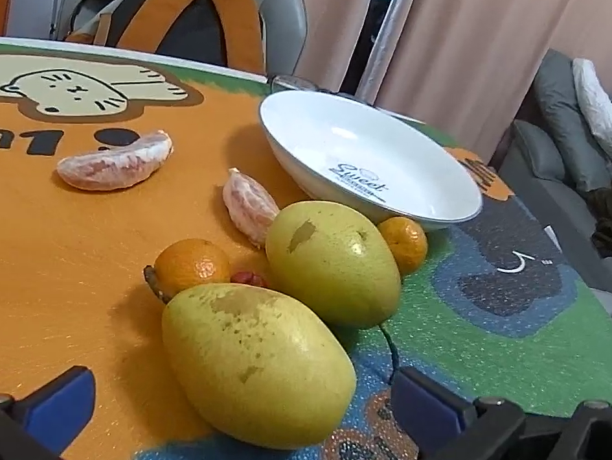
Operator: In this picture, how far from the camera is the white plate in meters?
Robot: Close to 0.44 metres.
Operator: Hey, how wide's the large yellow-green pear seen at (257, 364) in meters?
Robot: It's about 0.08 metres across.
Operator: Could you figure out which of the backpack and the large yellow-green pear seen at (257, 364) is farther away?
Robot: That's the backpack.
